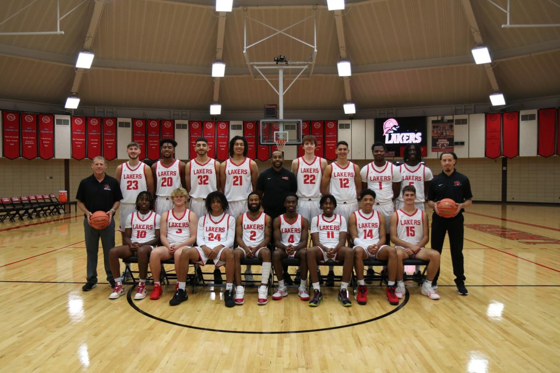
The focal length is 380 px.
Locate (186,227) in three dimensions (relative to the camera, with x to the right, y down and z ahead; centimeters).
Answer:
(-117, 51, 477)

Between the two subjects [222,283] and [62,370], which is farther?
[222,283]

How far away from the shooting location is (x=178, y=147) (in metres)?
17.3

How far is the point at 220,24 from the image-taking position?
1286 centimetres

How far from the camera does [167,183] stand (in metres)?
5.24

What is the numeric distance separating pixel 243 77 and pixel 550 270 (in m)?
13.2

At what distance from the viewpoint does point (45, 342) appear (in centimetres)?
329

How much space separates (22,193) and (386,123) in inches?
612

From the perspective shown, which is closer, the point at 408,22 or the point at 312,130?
the point at 408,22

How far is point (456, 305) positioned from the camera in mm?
4262

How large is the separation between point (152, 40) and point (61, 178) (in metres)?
7.32

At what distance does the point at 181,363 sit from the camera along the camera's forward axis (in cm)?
293

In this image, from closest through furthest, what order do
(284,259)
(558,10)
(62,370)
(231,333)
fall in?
(62,370) → (231,333) → (284,259) → (558,10)

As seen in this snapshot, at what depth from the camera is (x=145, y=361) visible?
2969mm

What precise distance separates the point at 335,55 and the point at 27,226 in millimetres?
11959

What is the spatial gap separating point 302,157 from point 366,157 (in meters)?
12.6

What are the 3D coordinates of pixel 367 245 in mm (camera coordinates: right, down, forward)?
(1052, 716, 4605)

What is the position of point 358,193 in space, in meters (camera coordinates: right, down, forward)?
(1.07, 0.10, 5.22)

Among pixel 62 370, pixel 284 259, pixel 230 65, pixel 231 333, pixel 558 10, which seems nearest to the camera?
pixel 62 370

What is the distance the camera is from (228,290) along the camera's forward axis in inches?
172

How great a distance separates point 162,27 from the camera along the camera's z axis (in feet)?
44.4

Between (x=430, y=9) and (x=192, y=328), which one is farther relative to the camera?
(x=430, y=9)

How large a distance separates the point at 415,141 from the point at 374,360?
15.4m
